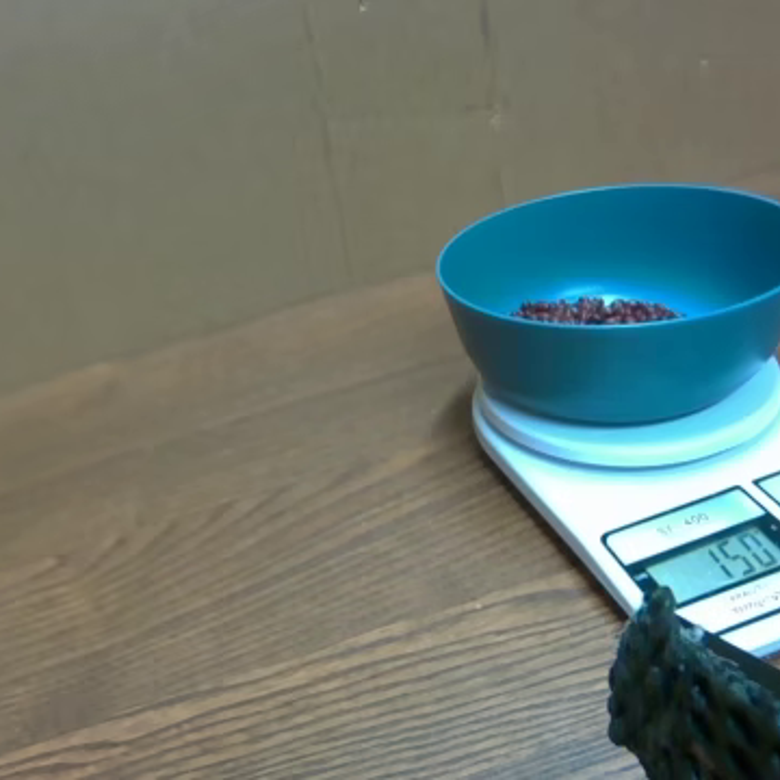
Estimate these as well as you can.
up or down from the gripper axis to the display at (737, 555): down
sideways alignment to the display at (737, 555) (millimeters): right by 172
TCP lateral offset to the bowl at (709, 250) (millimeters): right by 220
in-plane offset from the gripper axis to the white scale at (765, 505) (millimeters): right by 193 and down by 95
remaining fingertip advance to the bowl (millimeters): 296
